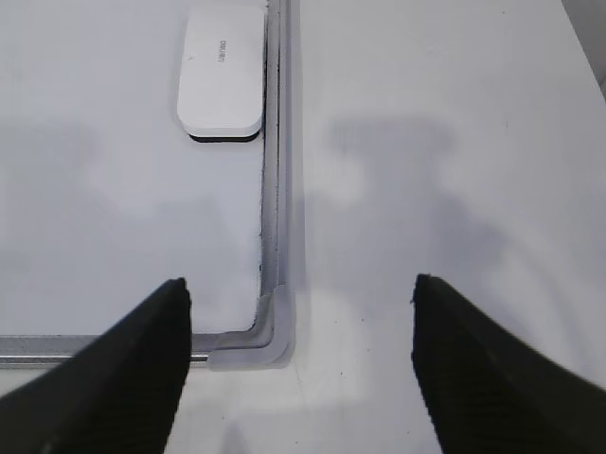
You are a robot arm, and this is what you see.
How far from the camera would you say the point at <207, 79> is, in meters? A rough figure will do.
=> ~0.36 m
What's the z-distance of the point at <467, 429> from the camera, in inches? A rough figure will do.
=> ~4 in
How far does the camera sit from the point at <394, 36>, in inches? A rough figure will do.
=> ~17 in
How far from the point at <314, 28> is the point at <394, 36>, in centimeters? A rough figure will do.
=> ~7 cm
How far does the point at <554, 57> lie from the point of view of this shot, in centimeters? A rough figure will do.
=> ~42 cm
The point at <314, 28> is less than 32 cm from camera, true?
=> No
